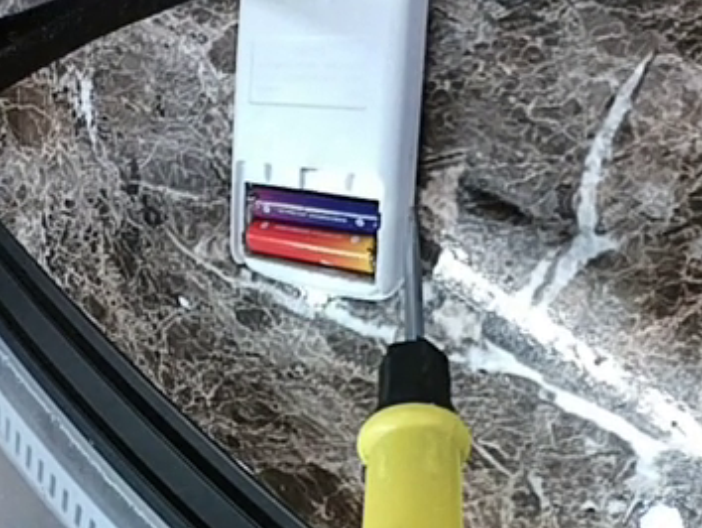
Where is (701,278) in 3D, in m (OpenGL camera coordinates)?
(0.081, -0.004, -0.144)

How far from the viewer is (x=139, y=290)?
24.9 centimetres

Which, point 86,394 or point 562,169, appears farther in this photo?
point 86,394

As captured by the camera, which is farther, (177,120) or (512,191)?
(177,120)

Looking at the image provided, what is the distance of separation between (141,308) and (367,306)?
0.330 feet

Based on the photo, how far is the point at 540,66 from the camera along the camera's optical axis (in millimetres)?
156

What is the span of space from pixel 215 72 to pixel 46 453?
214mm

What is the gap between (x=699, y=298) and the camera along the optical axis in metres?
0.14

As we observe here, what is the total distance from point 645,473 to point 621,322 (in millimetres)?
41

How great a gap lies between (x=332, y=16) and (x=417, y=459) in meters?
0.11

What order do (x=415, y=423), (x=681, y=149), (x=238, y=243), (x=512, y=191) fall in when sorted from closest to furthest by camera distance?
(x=415, y=423) → (x=681, y=149) → (x=512, y=191) → (x=238, y=243)

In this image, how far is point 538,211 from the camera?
16.3cm

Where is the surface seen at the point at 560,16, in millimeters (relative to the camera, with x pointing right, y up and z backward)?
(50, 60, -151)

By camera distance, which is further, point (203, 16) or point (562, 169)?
point (203, 16)

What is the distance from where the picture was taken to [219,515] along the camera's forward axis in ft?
0.82

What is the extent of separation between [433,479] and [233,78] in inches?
5.95

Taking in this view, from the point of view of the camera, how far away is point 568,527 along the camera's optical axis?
173mm

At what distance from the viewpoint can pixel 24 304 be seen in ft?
0.97

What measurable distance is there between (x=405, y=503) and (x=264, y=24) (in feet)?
0.44

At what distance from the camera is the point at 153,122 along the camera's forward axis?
230mm

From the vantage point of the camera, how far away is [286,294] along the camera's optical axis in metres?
0.21

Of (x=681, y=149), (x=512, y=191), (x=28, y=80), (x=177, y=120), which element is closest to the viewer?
(x=681, y=149)

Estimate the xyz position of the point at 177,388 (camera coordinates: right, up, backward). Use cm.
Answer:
(-6.5, -4.6, -24.7)
